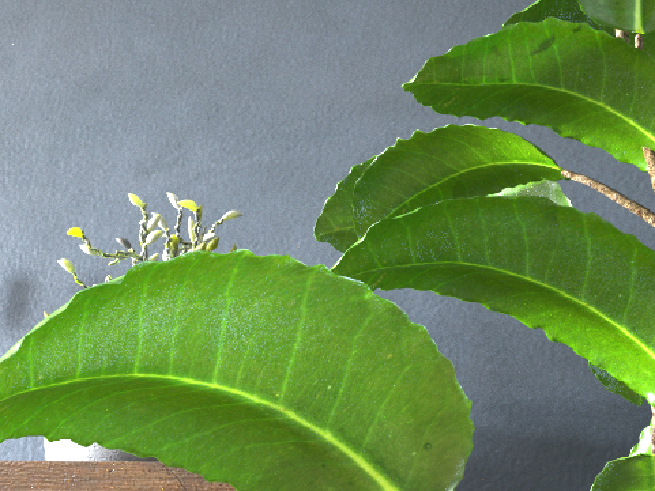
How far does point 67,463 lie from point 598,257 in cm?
73

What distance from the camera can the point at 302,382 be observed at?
55 centimetres

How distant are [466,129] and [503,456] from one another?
2.33ft

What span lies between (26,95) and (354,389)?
166 cm

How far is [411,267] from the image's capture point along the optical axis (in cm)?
80

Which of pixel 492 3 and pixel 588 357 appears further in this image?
pixel 492 3

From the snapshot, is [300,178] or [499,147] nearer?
[499,147]

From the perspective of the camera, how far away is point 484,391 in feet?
5.48

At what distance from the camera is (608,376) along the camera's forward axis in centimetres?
114

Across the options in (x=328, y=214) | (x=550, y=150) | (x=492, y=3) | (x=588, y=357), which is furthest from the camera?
(x=492, y=3)

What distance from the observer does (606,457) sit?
1592 millimetres

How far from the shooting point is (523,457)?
1.62 metres

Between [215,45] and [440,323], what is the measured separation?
63 cm

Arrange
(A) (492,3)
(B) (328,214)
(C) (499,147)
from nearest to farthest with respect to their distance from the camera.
(C) (499,147)
(B) (328,214)
(A) (492,3)

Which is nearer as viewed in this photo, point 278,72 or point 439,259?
point 439,259

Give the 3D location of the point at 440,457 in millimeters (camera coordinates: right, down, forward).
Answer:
(54, 102, 579)

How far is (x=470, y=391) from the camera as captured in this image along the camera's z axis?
1676 mm

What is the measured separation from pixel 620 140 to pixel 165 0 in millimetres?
1260

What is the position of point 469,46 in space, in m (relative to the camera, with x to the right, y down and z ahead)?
(0.10, -0.15, 0.91)

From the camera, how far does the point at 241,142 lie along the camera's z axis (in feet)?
6.35

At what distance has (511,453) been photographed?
1.63 metres

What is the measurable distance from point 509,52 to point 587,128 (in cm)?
11

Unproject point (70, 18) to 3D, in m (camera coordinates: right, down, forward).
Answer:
(-0.45, -0.40, 2.13)
